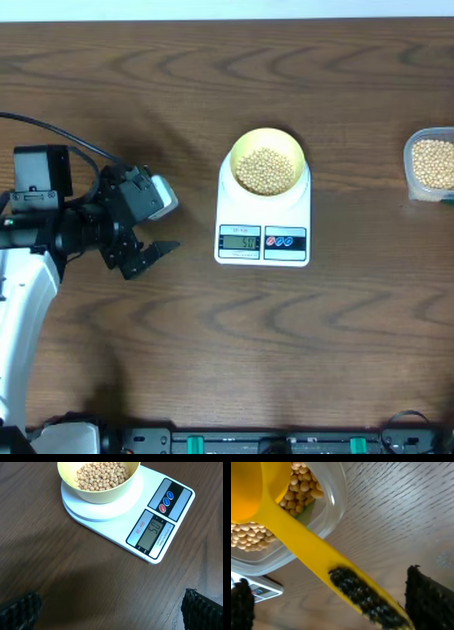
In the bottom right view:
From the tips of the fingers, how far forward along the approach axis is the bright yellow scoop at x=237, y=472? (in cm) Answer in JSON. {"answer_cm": 4.9}
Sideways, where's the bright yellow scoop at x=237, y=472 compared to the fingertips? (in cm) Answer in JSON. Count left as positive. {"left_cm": 5.4}
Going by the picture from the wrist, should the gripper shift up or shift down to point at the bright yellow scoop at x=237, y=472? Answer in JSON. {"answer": "up"}
